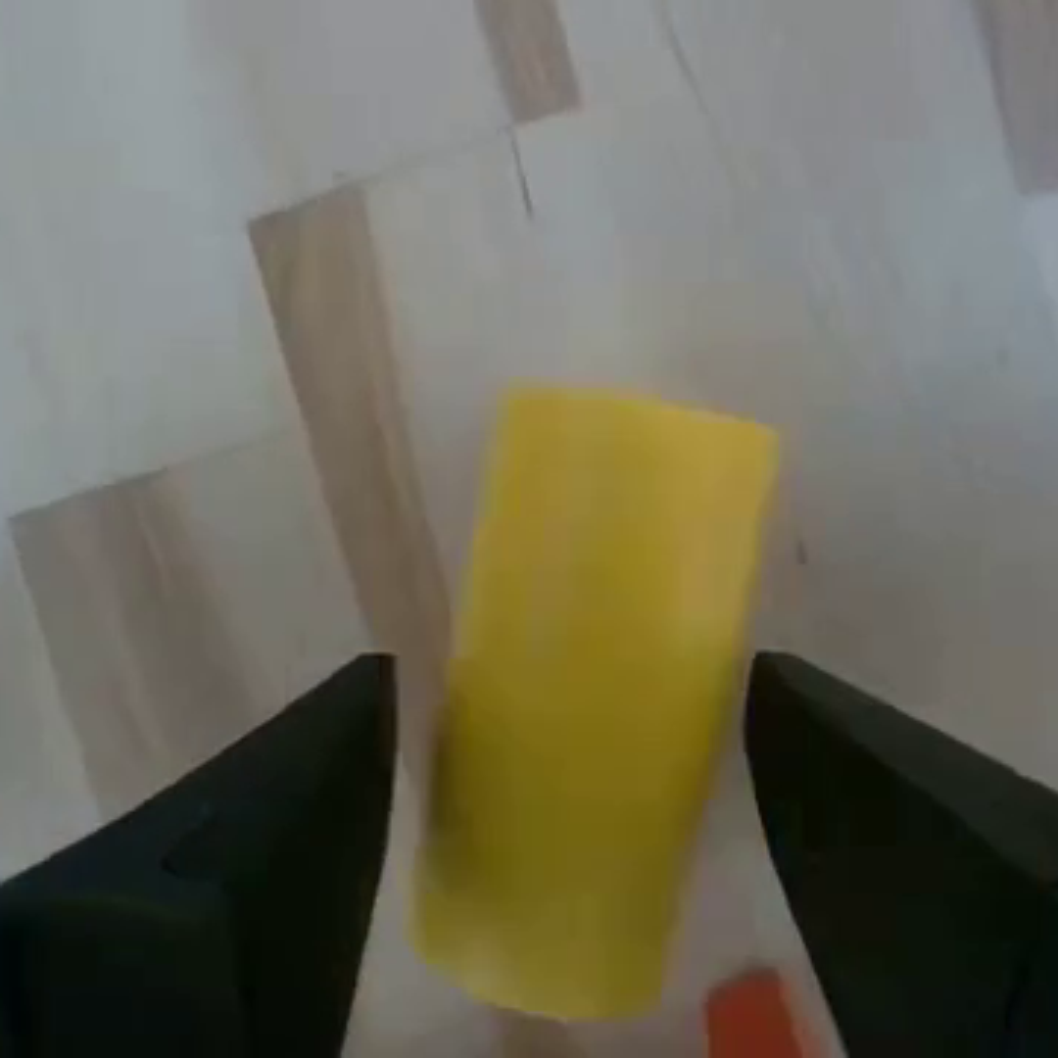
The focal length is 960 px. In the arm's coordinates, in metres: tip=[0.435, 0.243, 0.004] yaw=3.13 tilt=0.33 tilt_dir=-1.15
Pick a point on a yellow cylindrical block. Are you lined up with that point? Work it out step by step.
Yellow cylindrical block: at (601, 645)
Going straight down, the gripper lands at: (579, 697)
Offset right in the picture ~ 0.004 m
Offset up in the picture ~ 0.011 m
Picture right, in the arm's axes = (cos(yaw), sin(yaw)) = (cos(3.13), sin(3.13)) = (-1.000, 0.012)
Picture up, in the arm's axes = (-sin(yaw), cos(yaw)) = (-0.012, -1.000)
Move = offset right * picture right + offset up * picture up = 0.004 * (-1.000, 0.012) + 0.011 * (-0.012, -1.000) = (-0.004, -0.011) m
Target = tip + move = (0.435, 0.243) + (-0.004, -0.011) = (0.431, 0.232) m
Distance to move = sqrt((-0.004)**2 + (-0.011)**2) = 0.012 m
Lined up (within 0.02 m)? 0.012 < 0.02, so yes
